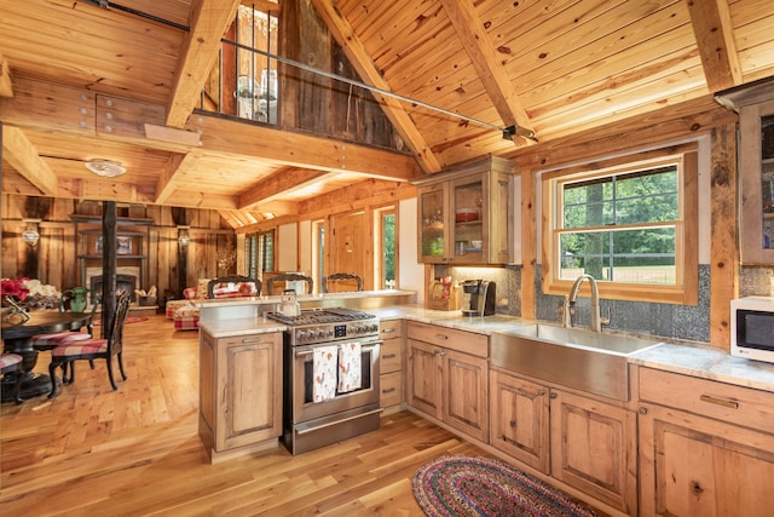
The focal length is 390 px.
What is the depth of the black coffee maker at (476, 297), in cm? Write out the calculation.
Endpoints: (479, 279), (479, 316)
Physical size ≈ 32.2 cm
Size in pixels = 316 - 279 = 37 px
Depth = focal length * physical size / size in pixels = 390 * 32.2 / 37 = 339.4 cm
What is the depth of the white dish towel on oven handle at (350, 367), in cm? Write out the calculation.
Endpoints: (349, 342), (349, 392)
Physical size ≈ 38.4 cm
Size in pixels = 392 - 342 = 50 px
Depth = focal length * physical size / size in pixels = 390 * 38.4 / 50 = 299.5 cm
